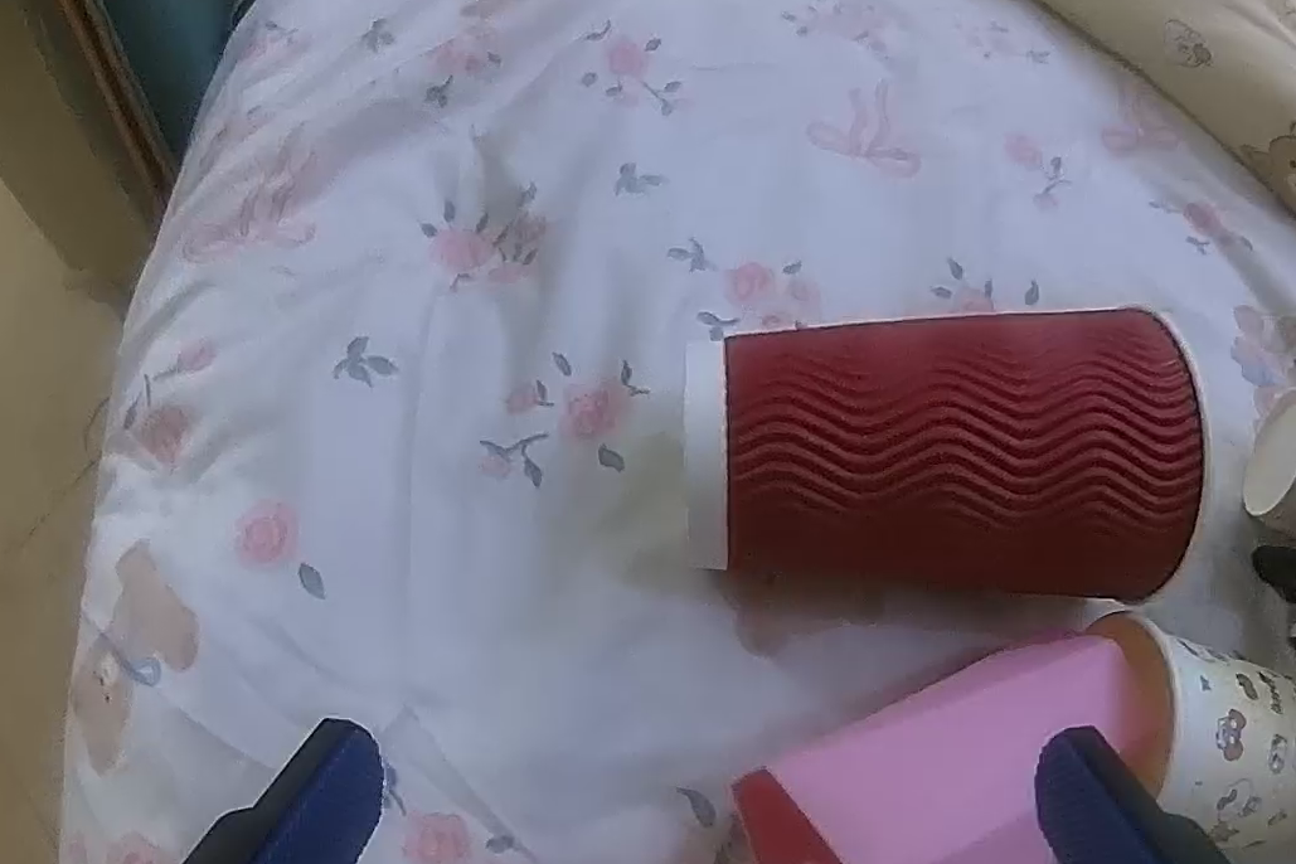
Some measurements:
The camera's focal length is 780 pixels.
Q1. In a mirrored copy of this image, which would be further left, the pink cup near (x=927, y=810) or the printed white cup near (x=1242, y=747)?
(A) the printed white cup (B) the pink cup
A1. A

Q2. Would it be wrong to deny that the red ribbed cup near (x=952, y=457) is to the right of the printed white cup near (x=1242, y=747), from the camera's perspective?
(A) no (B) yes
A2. A

